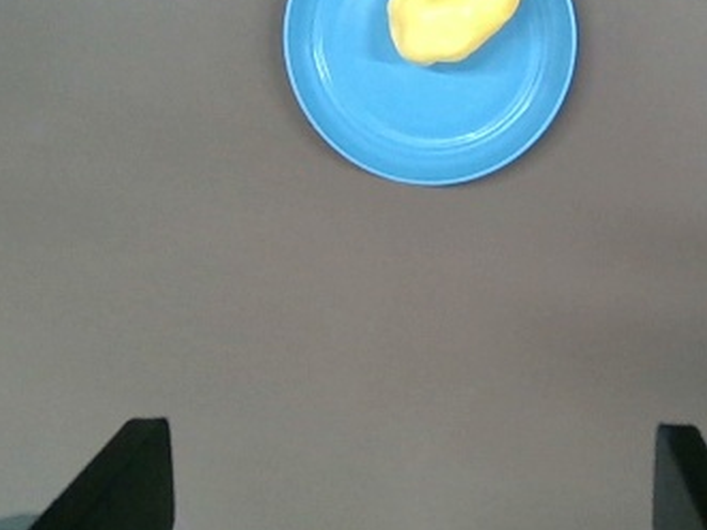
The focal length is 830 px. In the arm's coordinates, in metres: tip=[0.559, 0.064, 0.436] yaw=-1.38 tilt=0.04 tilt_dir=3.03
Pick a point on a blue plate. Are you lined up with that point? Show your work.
Blue plate: pixel (443, 122)
Going straight down, the gripper lands at: (461, 133)
Gap right in the image ~ -0.013 m
Gap up in the image ~ 0.008 m
Image right, in the arm's axes = (cos(yaw), sin(yaw)) = (cos(-1.38), sin(-1.38)) = (0.190, -0.982)
Image up, in the arm's axes = (-sin(yaw), cos(yaw)) = (0.982, 0.190)
Move = gap right * image right + gap up * image up = -0.013 * (0.190, -0.982) + 0.008 * (0.982, 0.190) = (0.005, 0.014) m
Goal = tip + move = (0.559, 0.064) + (0.005, 0.014) = (0.564, 0.078) m
Length of the move = sqrt(0.005**2 + 0.014**2) = 0.015 m
Lined up (within 0.02 m)? 0.015 < 0.02, so yes
